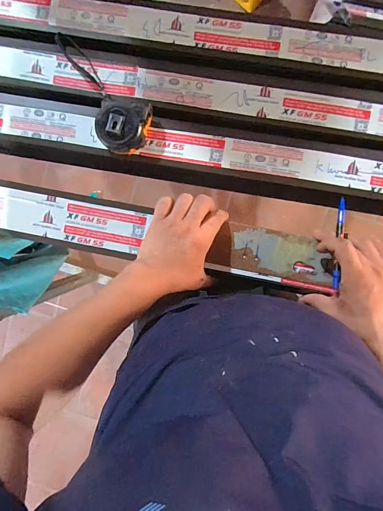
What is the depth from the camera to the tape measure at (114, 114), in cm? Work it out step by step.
Opposite edges: (55, 41), (151, 122)
Actual size across the line of sight ≈ 18.6 cm
Size in the image = √((151 - 55)² + (122 - 41)²) = 126 px
Focal length ≈ 330 px
Distance = focal length · actual size / size in the image = 330 · 18.6 / 126 = 48.7 cm
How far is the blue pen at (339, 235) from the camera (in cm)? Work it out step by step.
Opposite edges: (342, 197), (335, 292)
Actual size across the line of sight ≈ 13.4 cm
Size in the image = √((342 - 335)² + (292 - 197)²) = 95 px
Distance = focal length · actual size / size in the image = 330 · 13.4 / 95 = 46.5 cm
